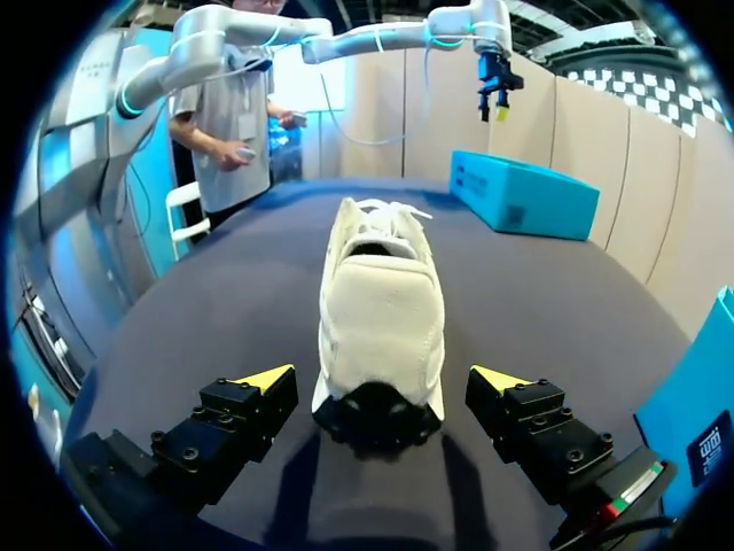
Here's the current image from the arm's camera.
Q: Who's farther from the camera here, pixel (467, 334) or pixel (313, 299)?
A: pixel (313, 299)
Q: Calculate the distance from pixel (313, 299) to pixel (232, 375).
A: 5.0 inches
Q: Please compare pixel (548, 250) and pixel (353, 339) and say which is nearer to the camera.
A: pixel (353, 339)
Q: how far away is pixel (414, 354) from the camera in this shot
A: 3.7 inches
Q: In the actual world, pixel (548, 250) is how far from pixel (467, 334)?
A: 12.2 inches
Q: How much farther than pixel (365, 271) is pixel (232, 375) from the camera?
A: 3.3 inches
